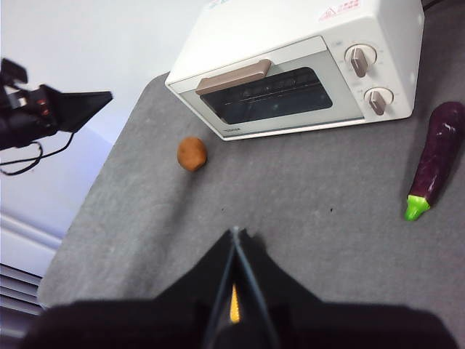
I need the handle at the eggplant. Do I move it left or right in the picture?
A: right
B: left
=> A
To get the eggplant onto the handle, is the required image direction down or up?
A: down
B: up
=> B
